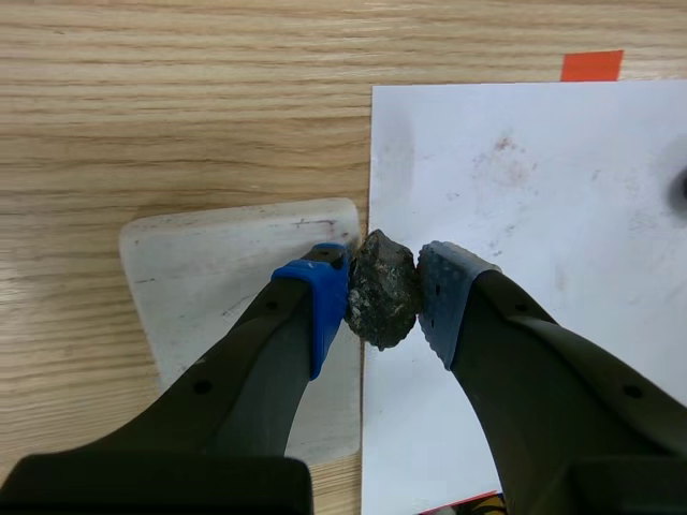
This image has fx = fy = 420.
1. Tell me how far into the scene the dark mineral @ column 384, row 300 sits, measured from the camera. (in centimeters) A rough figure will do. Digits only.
13
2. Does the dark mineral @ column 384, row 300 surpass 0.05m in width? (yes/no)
no
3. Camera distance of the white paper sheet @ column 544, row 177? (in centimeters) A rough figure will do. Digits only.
13
